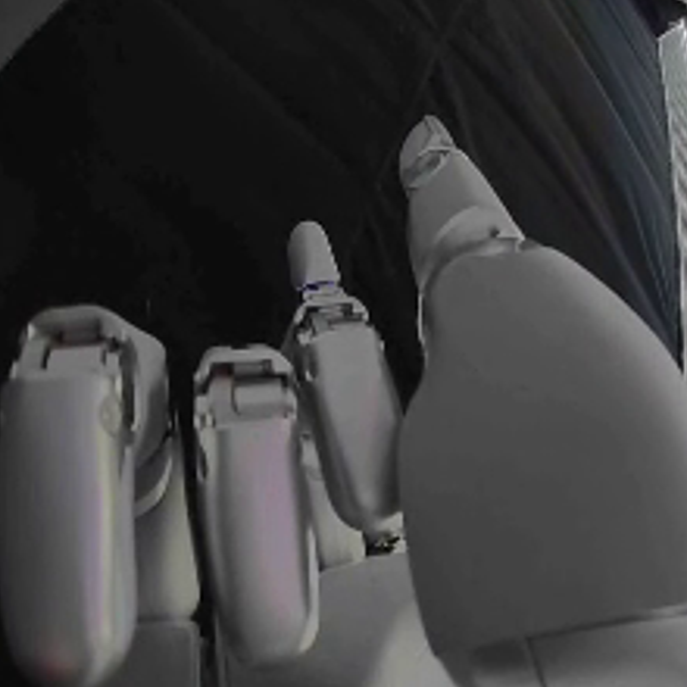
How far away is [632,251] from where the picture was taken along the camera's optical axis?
1.160m

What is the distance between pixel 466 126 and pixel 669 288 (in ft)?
3.823

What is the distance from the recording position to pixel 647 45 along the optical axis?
1979mm

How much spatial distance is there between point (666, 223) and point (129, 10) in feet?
6.456

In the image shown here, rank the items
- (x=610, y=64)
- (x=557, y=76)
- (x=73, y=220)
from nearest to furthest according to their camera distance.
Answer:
(x=73, y=220)
(x=557, y=76)
(x=610, y=64)

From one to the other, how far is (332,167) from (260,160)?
0.375 feet

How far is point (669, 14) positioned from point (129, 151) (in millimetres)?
3577

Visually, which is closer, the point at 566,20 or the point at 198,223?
the point at 198,223

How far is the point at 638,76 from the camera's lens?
64.63 inches

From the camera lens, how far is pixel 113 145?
0.460 m

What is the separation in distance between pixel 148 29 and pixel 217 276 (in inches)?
11.89

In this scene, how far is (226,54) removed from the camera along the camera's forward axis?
0.551 m

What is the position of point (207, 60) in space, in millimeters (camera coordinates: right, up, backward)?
(-205, 314, -536)

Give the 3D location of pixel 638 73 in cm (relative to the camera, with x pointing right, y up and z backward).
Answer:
(153.5, 116.4, -167.1)

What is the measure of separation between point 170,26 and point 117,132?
158mm

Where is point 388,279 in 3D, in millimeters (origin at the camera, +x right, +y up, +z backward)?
(69, 79, -636)

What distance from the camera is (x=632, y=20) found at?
189.6 cm

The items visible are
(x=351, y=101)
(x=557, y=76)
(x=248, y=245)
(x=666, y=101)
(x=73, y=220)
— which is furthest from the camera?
(x=666, y=101)

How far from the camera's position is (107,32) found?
0.466 metres

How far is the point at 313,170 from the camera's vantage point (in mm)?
598

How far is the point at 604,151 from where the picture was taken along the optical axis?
1177 millimetres

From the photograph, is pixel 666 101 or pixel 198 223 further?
pixel 666 101

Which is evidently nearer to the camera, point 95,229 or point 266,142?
point 95,229
